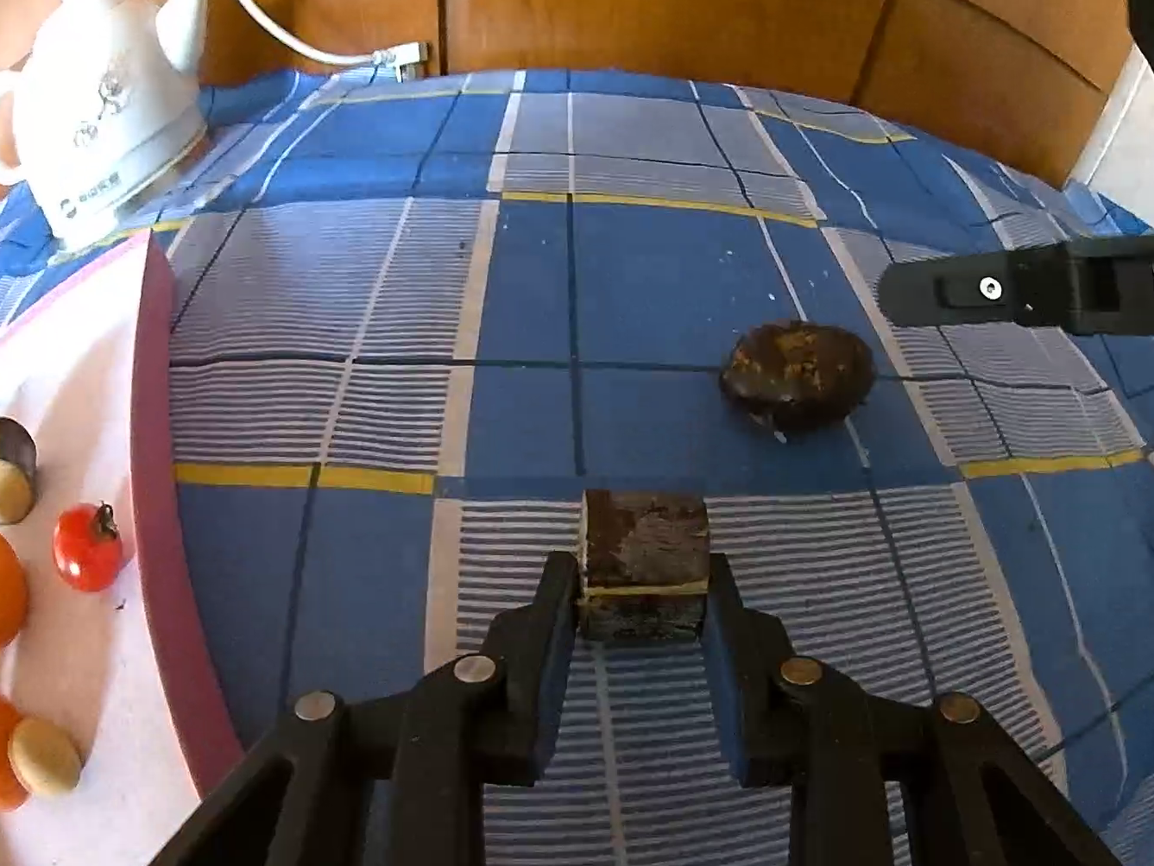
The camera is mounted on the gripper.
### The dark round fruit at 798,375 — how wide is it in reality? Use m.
0.043 m

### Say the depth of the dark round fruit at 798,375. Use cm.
15.2 cm

